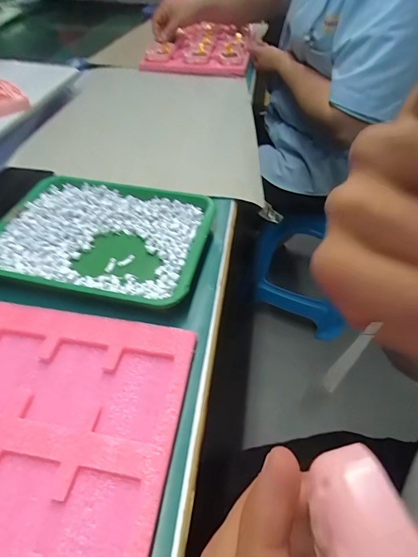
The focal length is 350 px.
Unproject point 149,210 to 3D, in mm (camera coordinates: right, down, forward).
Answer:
(-68, -77, 393)

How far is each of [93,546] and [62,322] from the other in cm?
16.2

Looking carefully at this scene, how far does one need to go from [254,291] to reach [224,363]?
0.275 metres

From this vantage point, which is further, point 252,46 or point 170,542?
point 252,46

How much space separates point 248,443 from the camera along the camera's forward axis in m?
1.125

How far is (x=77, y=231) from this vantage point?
375mm

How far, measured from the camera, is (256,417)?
45.96 inches

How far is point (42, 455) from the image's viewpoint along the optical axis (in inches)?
8.84

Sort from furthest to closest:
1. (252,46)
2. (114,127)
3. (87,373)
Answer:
(114,127) > (252,46) > (87,373)

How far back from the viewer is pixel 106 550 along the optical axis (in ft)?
0.649

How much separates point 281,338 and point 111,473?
1.064 m

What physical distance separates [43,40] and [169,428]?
4.939 ft

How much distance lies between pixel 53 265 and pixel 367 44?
0.566 metres

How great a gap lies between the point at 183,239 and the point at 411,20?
0.478 meters

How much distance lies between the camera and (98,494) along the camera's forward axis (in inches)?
8.48

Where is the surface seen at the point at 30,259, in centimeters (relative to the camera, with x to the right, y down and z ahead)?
(-17.4, -1.8, 33.8)

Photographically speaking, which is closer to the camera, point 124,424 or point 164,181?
point 124,424

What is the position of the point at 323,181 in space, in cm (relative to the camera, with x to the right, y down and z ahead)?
(25.9, -21.9, 78.0)

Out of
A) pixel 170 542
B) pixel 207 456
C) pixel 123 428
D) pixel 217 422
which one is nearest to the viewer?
pixel 170 542

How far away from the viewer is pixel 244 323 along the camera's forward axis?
122.0 cm

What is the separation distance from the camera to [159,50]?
0.807 meters

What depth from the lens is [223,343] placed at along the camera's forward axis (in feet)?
3.983

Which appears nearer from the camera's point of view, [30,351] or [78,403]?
[78,403]
